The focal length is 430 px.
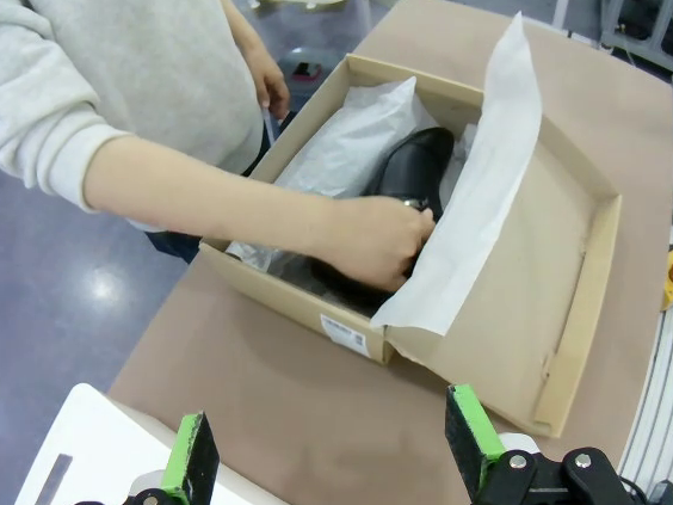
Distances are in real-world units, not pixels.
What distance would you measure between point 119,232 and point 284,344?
5.006ft

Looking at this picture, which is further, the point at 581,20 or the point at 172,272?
the point at 581,20

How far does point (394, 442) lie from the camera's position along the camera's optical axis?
0.42 meters

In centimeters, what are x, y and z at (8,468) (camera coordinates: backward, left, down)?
(-126.5, 137.7, 87.3)

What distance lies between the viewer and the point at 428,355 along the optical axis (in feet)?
1.19

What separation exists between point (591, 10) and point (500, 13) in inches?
28.68

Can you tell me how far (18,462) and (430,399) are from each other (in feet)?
5.83

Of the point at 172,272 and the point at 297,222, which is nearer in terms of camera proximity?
the point at 297,222

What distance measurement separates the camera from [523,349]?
413mm

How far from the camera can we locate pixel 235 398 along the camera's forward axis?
1.512 ft

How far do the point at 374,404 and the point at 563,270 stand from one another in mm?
273

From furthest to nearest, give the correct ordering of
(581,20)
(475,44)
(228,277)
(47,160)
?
1. (581,20)
2. (475,44)
3. (228,277)
4. (47,160)

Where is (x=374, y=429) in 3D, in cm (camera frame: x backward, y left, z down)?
(-43.0, -4.1, 18.7)

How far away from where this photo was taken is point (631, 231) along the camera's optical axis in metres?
0.50

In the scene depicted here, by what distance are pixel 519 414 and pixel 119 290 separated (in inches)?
62.74

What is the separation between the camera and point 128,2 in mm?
408

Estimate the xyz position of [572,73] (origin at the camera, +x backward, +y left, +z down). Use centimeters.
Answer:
(-65.7, -42.4, -33.1)

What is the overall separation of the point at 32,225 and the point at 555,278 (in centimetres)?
226.0

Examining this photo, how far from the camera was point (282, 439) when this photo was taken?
1.422 feet

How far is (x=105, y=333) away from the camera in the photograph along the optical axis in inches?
59.25

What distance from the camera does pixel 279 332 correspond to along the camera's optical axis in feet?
1.62

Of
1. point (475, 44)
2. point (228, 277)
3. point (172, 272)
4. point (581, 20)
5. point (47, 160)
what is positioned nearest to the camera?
point (47, 160)
